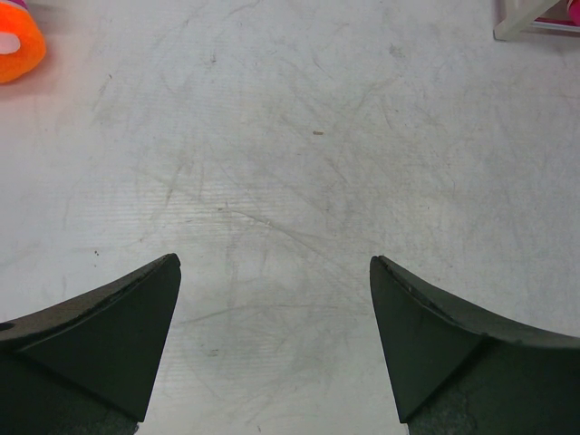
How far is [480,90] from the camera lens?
0.395 metres

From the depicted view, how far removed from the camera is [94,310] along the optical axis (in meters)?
0.087

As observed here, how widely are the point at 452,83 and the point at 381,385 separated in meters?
0.327

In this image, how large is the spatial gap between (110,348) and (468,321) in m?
0.088

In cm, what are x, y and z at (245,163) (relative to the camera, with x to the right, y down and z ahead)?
(-4.1, -5.5, 34.0)

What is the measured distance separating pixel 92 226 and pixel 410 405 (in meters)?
0.299

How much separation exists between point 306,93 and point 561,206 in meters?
0.316

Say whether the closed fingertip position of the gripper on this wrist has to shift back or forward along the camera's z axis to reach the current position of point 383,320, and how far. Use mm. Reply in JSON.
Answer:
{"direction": "back", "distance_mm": 20}

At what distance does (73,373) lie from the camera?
0.249 feet

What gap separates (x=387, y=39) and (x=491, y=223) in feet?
0.748

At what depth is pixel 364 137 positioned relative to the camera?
1.197 feet

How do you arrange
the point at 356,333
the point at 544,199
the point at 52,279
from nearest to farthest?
the point at 52,279 < the point at 356,333 < the point at 544,199

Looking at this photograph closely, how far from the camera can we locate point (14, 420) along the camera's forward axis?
6.4cm

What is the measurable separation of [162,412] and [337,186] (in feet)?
0.857

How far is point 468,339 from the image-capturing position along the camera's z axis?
68mm

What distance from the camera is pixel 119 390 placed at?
0.314 ft

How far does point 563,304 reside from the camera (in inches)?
15.33

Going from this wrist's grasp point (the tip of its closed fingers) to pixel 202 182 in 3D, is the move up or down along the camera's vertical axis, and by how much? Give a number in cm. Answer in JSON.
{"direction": "up", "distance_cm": 5.3}

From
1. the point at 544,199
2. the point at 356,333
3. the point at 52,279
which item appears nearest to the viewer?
the point at 52,279

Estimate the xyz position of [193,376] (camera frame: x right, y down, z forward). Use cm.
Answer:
(-8.4, 13.8, 31.5)

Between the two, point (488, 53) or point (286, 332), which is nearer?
point (286, 332)

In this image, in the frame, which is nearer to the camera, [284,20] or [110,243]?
[110,243]

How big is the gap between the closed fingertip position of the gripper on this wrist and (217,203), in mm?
196

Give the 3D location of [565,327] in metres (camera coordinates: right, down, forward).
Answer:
(0.306, 0.117, 0.387)

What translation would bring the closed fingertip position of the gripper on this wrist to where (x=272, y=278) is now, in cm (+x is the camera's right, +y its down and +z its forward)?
(-1.0, 3.6, 18.6)

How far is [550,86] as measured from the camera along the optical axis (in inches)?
16.25

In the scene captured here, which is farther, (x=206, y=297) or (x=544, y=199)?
(x=544, y=199)
